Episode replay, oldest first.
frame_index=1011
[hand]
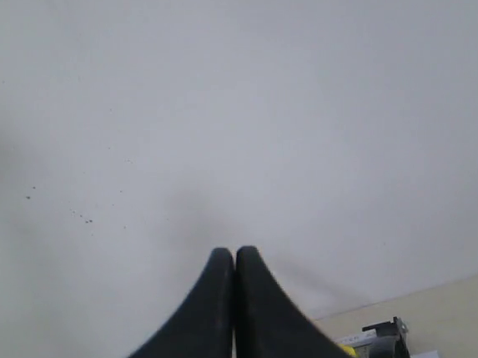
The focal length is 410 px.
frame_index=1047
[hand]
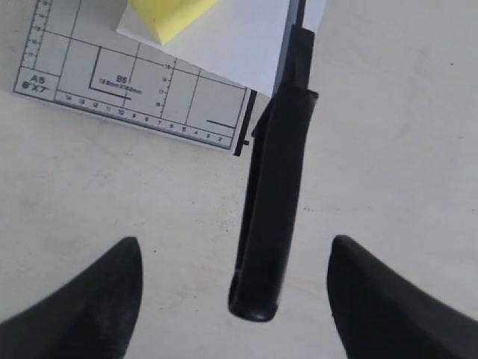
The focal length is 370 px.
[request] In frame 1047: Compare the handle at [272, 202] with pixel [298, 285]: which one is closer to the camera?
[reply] It's the handle at [272, 202].
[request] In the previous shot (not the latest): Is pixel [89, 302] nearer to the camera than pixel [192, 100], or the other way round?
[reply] Pixel [192, 100], it seems.
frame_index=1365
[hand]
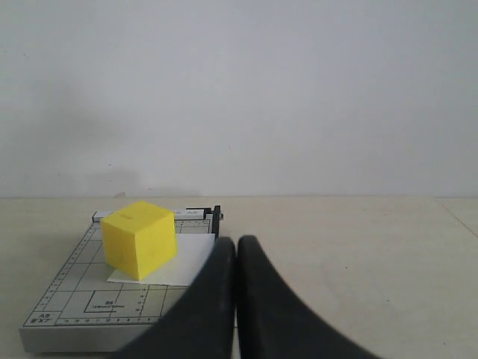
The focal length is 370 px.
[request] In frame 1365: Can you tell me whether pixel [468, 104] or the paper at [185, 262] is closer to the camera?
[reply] That would be the paper at [185, 262].
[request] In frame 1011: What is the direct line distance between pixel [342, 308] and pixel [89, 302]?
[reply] It comes to 49.6 centimeters.
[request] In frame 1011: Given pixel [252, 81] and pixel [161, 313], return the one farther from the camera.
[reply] It's pixel [161, 313].
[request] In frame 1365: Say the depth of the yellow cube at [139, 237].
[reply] Roughly 40.2 centimeters.
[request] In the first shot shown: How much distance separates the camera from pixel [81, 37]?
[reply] Looks like 69.4 centimeters.
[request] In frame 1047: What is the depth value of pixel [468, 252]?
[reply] Depth: 36.2 centimeters.
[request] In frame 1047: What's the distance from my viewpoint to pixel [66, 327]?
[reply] It's roughly 6.9 centimeters from the lens.
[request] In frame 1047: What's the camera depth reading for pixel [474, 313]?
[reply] I'd estimate 36.6 centimeters.
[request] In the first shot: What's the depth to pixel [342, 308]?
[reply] Roughly 73.4 centimeters.
